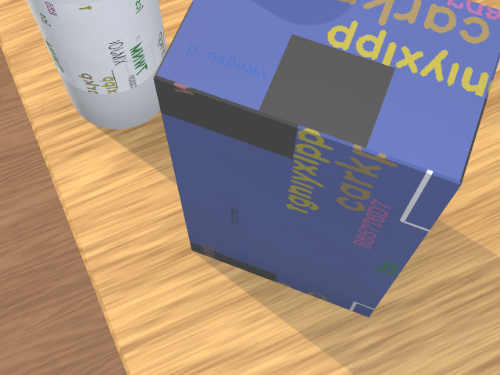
Comparing the spot at pixel (155, 1) and the spot at pixel (414, 69), the more distant object is the spot at pixel (155, 1).
Comparing the box at (323, 132) and the spot at pixel (123, 196), the more distant object is the spot at pixel (123, 196).
Comparing the spot at pixel (0, 179) and the spot at pixel (383, 62), the more distant object is the spot at pixel (0, 179).
